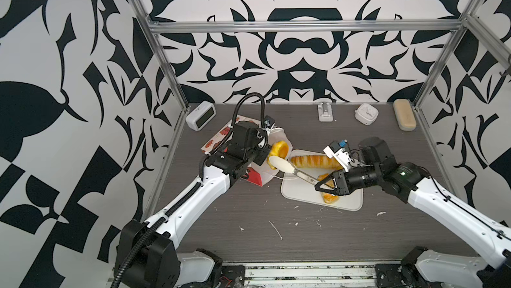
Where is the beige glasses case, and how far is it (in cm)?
(406, 118), 112.5 cm
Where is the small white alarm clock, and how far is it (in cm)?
(366, 113), 115.0 cm
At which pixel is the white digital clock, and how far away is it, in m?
(199, 118), 1.087 m
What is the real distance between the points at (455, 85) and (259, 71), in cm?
82.7
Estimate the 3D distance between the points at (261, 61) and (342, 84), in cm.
40.6
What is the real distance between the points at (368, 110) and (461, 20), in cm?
48.3
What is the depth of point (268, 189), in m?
0.95
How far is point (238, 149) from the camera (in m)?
0.62
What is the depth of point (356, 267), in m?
0.78
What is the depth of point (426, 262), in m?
0.61
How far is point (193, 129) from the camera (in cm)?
111.0
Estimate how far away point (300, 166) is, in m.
0.99
